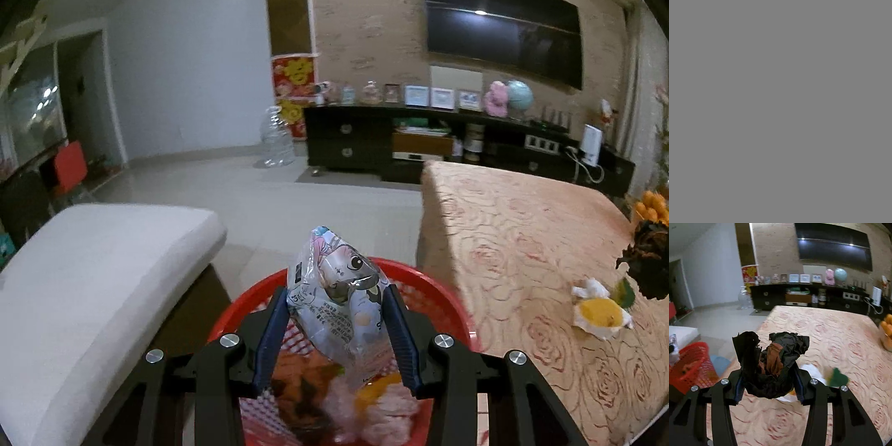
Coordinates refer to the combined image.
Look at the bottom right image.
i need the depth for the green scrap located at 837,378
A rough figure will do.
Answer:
roughly 20cm
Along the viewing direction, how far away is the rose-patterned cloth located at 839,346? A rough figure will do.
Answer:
roughly 34cm
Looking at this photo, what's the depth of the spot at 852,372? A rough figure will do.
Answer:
roughly 24cm
